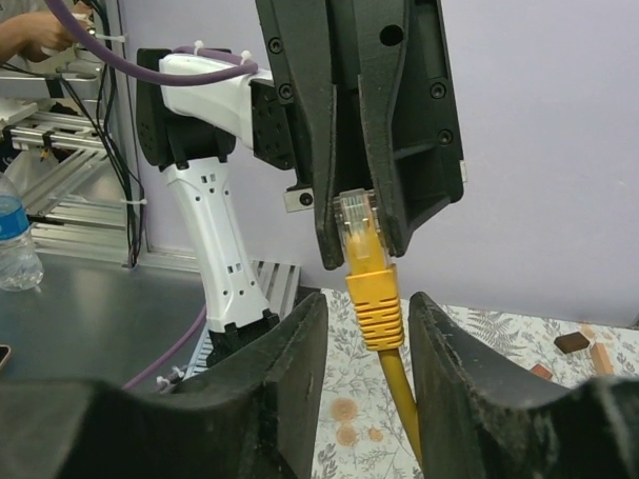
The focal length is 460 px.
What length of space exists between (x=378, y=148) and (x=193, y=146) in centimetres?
41.9

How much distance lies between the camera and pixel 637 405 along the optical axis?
3.1 centimetres

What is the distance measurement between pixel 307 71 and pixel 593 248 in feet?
2.729

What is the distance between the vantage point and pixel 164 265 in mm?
851

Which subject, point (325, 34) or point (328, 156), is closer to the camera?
point (328, 156)

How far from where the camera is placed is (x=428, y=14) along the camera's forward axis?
18.3 centimetres

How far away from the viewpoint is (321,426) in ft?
1.980

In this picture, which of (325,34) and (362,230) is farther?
(325,34)

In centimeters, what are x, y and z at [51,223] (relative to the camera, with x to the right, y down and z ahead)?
(-51.2, -3.0, 92.9)

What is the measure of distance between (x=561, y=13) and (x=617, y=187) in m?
0.315

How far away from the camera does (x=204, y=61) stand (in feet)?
1.402

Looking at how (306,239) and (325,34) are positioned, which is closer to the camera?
(325,34)

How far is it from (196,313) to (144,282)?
117 millimetres

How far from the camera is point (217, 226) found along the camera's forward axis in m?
0.522

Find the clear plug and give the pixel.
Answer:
(356,211)

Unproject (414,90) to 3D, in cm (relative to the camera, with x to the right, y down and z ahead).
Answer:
(3.7, -5.8, 17.3)

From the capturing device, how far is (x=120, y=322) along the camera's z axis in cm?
72.8

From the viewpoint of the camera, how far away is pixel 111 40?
0.660 meters
